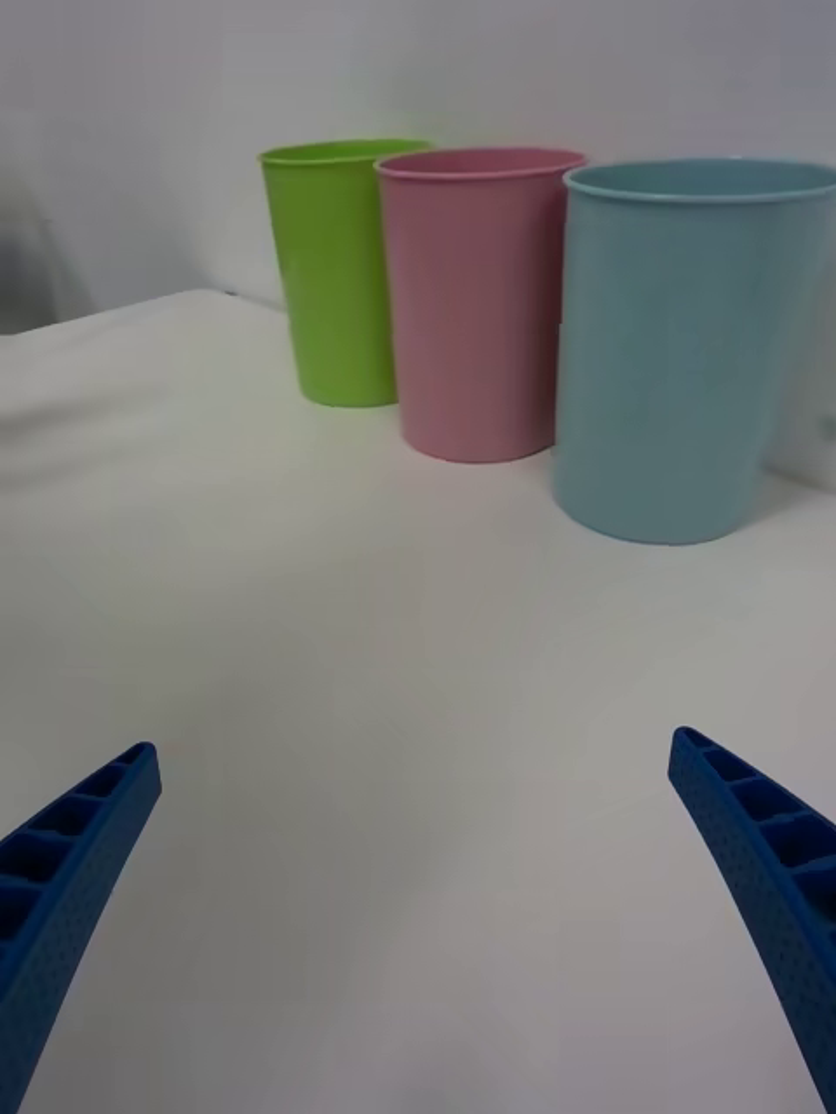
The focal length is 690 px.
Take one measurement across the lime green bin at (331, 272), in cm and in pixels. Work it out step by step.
Actual size ~ 26.8 cm
Edges: (344, 142), (362, 408)
Size in the image = sqrt((362 - 344)**2 + (408 - 142)**2) = 267 px
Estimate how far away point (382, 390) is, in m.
0.683
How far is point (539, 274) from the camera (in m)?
0.498
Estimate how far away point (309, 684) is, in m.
0.386
